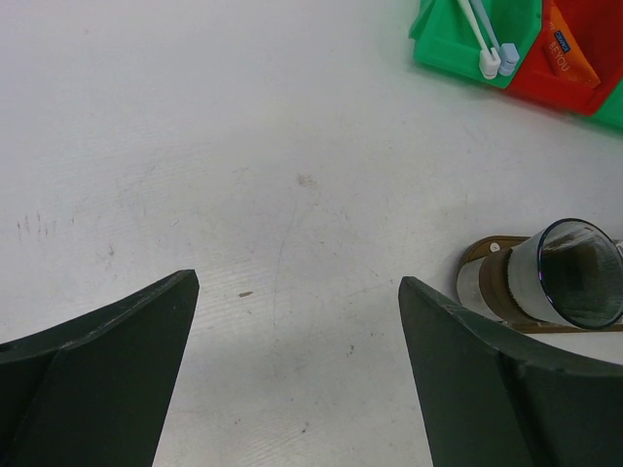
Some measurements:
Q1. How much more forward travel do the fingers need to be level with the green bin at (433,49)? Use inches.
A1. Something like 13.8 inches.

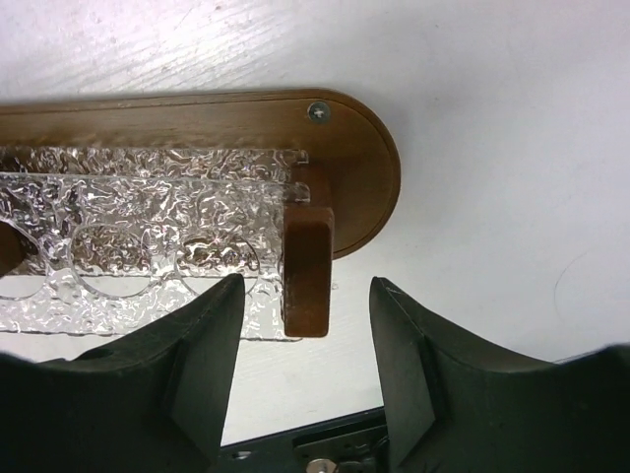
Q2. How much more forward travel do the fingers need to be level with the tray at (354,148)? Use inches.
A2. Something like 3.5 inches.

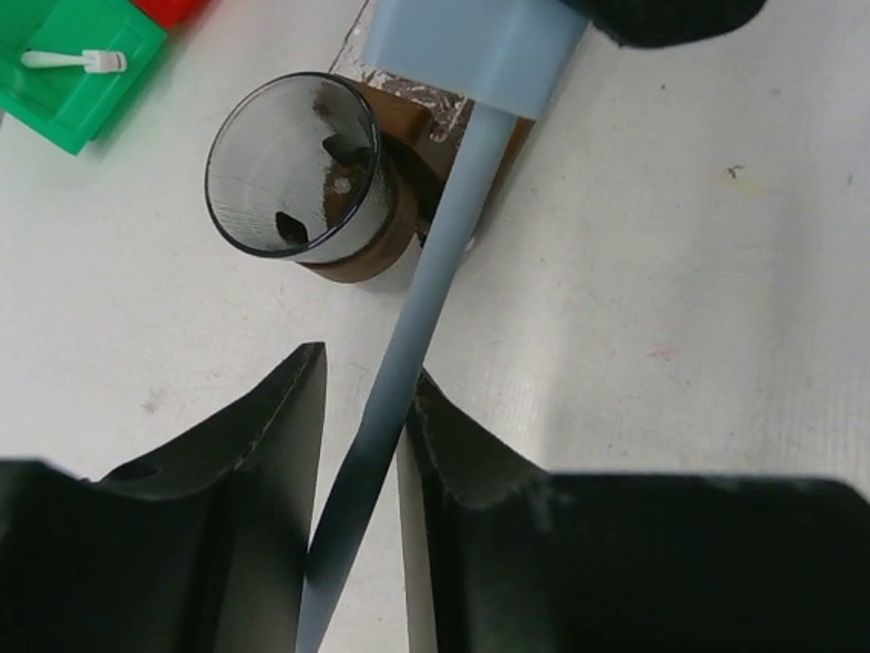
Q3. How much more forward travel do the fingers need to be level with the small white brush at (77,59)? Use inches.
A3. Something like 13.4 inches.

